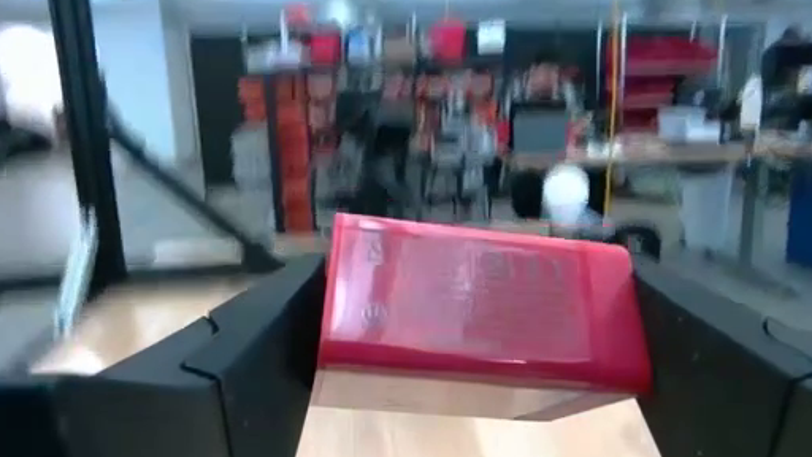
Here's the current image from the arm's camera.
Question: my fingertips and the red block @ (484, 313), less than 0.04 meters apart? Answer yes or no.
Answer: yes

